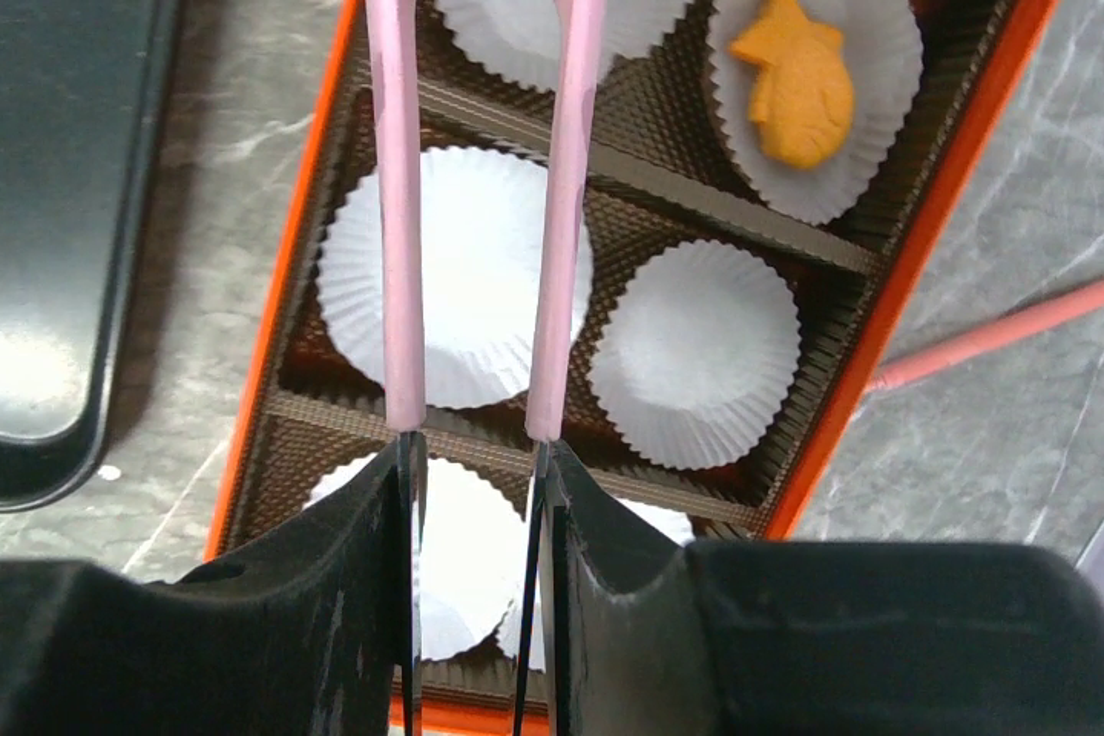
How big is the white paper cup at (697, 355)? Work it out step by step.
True size ≈ 8.5 cm
Edges: (647, 457), (748, 254)
Size in the image = √((748 − 647)² + (457 − 254)²) = 227 px
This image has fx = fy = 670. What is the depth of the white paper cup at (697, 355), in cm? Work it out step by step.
Distance = focal length × true size / size in the image = 670 × 8.5 / 227 = 25.1 cm
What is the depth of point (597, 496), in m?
0.106
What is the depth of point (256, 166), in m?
0.232
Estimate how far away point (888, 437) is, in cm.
31.6
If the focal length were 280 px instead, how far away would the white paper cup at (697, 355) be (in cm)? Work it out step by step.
Distance = focal length × true size / size in the image = 280 × 8.5 / 227 = 10.5 cm
